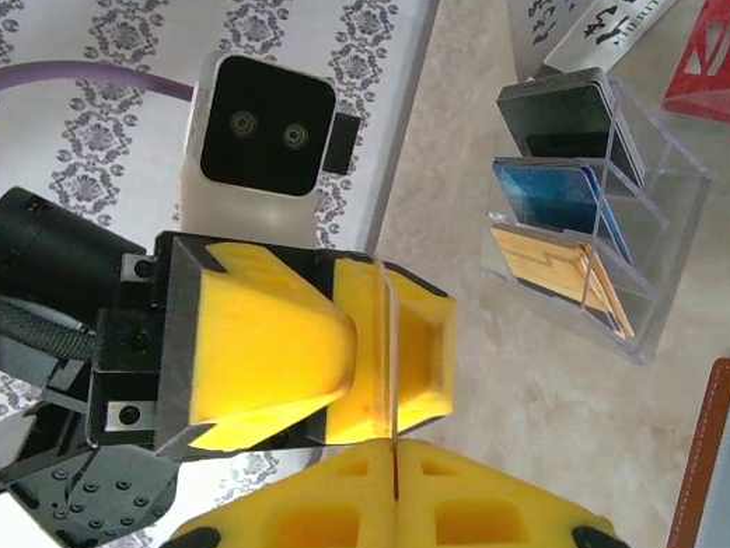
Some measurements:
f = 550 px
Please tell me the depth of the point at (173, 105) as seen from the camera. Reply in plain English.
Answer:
Approximately 651 mm.
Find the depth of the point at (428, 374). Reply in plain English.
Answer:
Maybe 126 mm.
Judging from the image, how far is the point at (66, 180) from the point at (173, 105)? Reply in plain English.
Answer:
Looks like 145 mm.
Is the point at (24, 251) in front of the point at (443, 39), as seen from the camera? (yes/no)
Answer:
yes
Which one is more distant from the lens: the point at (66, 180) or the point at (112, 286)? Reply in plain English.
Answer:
The point at (66, 180) is more distant.
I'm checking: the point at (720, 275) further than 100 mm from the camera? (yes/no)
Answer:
yes
